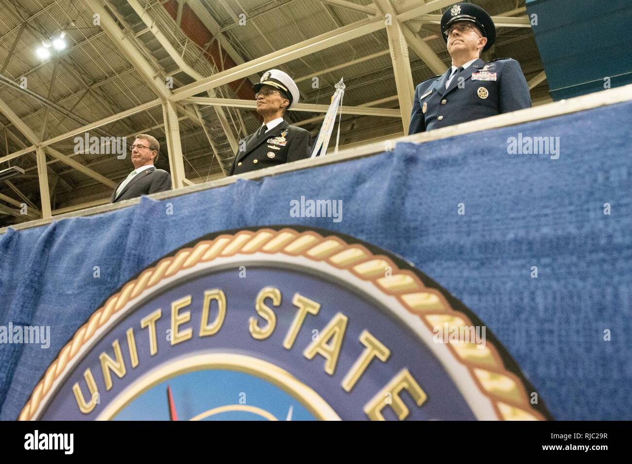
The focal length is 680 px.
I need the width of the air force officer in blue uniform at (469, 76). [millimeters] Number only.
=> 507
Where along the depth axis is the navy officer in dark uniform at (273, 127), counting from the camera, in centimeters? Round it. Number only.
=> 488
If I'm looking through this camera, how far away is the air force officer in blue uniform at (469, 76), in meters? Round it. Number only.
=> 3.96
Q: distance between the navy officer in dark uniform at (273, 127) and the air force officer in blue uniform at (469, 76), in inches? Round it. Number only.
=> 60
